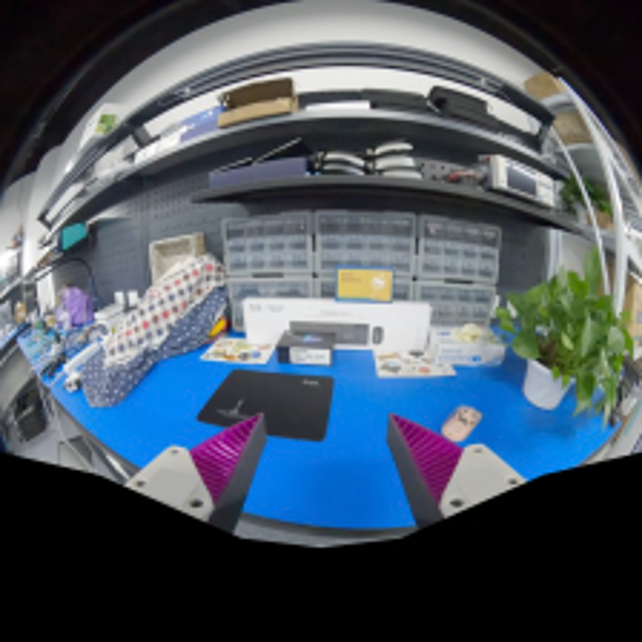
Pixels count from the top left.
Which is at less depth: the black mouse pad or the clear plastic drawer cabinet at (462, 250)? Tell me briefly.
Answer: Going with the black mouse pad.
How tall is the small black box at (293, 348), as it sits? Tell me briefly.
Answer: Its top is 5.7 cm up.
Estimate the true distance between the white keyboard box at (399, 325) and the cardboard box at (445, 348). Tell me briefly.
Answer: Roughly 14.3 cm in a straight line.
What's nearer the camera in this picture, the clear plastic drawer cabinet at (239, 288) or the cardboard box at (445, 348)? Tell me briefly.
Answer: The cardboard box is in front.
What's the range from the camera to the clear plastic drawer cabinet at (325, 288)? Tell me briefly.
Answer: It's about 72.6 cm away.
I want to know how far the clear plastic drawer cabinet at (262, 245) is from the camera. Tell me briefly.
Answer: Close to 71.6 cm.
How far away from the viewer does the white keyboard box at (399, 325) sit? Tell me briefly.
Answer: 66.6 cm from the camera.
